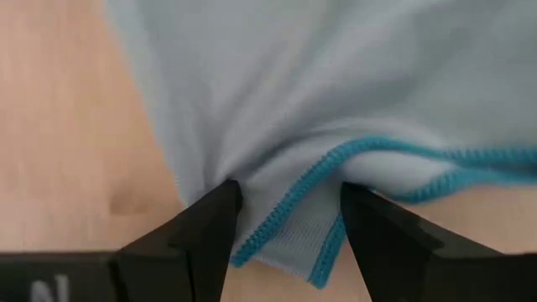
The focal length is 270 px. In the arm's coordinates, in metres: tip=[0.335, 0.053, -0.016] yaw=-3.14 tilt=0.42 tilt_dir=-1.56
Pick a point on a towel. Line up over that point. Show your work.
Towel: at (312, 93)
Spot straight below the gripper: (293, 198)
Error right in the picture ≈ 0.007 m
Error up in the picture ≈ 0.041 m
Picture right, in the arm's axes = (cos(yaw), sin(yaw)) = (cos(-3.14), sin(-3.14)) = (-1.000, -0.002)
Picture up, in the arm's axes = (-sin(yaw), cos(yaw)) = (0.002, -1.000)
Move = error right × picture right + error up × picture up = 0.007 × (-1.000, -0.002) + 0.041 × (0.002, -1.000) = (-0.007, -0.041) m
Goal = tip + move = (0.335, 0.053) + (-0.007, -0.041) = (0.328, 0.012) m
Length of the move = √((-0.007)² + (-0.041)²) = 0.042 m
Already lined up (within 0.02 m)? 0.042 ≥ 0.02, so no
